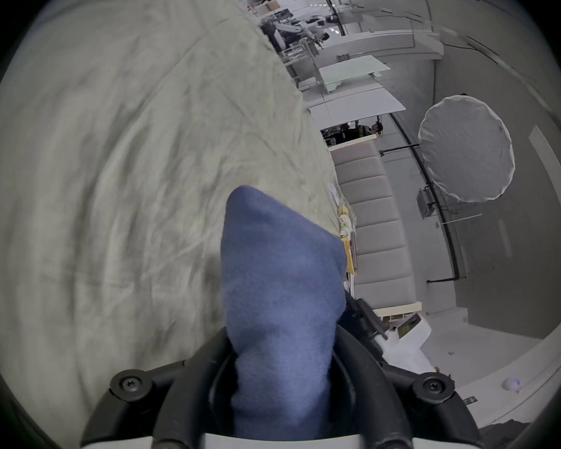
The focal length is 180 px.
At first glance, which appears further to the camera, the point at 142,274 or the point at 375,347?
the point at 375,347

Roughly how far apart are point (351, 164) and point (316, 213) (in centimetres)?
87.7

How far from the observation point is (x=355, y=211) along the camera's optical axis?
3.492ft

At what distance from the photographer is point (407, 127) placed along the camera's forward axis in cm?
632.9

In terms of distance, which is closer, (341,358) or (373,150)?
(341,358)

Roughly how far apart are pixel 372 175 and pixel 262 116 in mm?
1020

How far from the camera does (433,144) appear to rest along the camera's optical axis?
3.381ft

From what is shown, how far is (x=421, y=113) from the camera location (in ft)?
17.566

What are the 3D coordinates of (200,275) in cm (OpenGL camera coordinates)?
(-5.8, -3.6, -12.2)

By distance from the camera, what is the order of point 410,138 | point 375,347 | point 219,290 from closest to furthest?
point 219,290 → point 375,347 → point 410,138

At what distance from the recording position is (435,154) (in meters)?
1.054

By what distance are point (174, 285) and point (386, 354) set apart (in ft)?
0.730

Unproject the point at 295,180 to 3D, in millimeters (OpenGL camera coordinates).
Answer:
(31, 92, -377)

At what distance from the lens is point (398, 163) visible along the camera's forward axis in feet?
22.936

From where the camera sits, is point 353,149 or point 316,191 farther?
point 353,149

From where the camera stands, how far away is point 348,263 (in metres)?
0.658

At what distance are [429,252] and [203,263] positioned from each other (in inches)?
298.02

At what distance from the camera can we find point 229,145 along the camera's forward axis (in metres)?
0.185

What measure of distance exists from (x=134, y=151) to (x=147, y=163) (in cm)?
1.2

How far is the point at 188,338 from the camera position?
0.316 feet

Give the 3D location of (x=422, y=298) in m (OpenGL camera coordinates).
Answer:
(5.162, -2.619, -5.028)

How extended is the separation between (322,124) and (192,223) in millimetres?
3099

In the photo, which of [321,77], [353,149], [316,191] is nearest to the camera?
[316,191]
